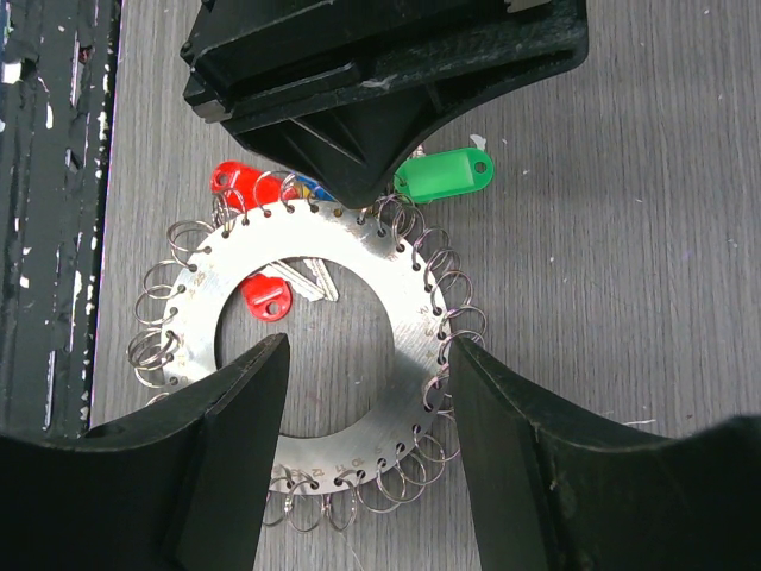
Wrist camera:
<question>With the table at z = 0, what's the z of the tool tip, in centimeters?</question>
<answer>7.8 cm</answer>
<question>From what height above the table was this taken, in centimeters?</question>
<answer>22.8 cm</answer>
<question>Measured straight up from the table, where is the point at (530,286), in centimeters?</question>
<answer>0.0 cm</answer>
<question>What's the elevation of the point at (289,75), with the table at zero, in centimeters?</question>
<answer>11.6 cm</answer>
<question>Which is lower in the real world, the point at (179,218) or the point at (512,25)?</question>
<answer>the point at (179,218)</answer>
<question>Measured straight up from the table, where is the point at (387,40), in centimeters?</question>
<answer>12.3 cm</answer>
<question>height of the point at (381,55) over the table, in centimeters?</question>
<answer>12.0 cm</answer>
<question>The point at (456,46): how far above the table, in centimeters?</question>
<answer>12.8 cm</answer>
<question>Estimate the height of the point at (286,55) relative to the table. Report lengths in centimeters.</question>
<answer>12.8 cm</answer>
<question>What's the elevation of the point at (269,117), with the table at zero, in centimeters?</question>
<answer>10.6 cm</answer>
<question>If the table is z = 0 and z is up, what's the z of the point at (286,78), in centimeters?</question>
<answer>11.6 cm</answer>
